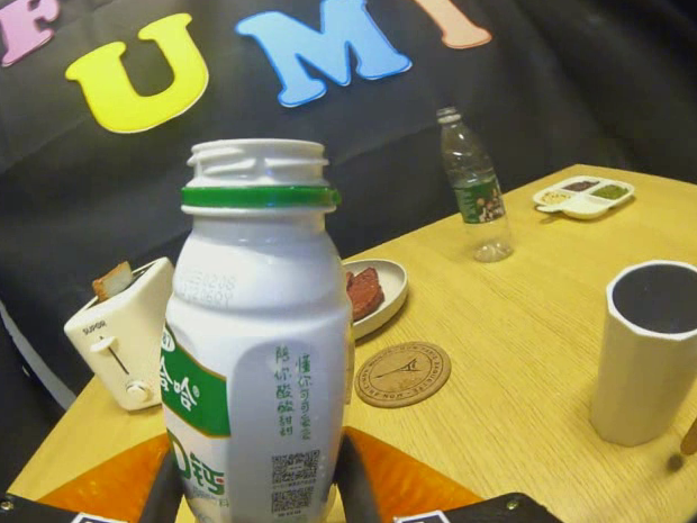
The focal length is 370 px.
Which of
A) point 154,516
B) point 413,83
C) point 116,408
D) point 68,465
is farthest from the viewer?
point 413,83

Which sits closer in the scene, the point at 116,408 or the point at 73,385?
the point at 116,408

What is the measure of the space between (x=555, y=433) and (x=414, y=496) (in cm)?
17.4

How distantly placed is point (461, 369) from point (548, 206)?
0.401 meters

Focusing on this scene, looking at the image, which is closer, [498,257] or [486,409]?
[486,409]

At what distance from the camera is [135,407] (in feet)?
1.220

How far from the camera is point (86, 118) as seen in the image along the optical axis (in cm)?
57.8

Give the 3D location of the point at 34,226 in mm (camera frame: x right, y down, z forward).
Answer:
(-673, -107, 587)

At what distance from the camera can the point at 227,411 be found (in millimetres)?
78

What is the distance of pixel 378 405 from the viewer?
29.1 centimetres

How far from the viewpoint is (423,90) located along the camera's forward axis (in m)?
0.755

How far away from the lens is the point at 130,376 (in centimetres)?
36.4

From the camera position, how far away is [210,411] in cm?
7.9

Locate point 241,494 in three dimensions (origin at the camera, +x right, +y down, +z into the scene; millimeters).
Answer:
(-28, 80, 85)

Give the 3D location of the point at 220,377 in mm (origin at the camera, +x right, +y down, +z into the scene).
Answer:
(-29, 31, 77)

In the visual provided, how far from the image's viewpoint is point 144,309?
0.366 metres

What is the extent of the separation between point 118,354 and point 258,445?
1.212 feet

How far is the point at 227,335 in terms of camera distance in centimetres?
7.7

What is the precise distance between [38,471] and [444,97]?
1.108m

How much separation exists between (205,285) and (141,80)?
789 millimetres

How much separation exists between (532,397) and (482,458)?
0.068 metres

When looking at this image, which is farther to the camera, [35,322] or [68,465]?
[35,322]

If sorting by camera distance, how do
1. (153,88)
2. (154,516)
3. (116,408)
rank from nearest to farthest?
1. (154,516)
2. (116,408)
3. (153,88)
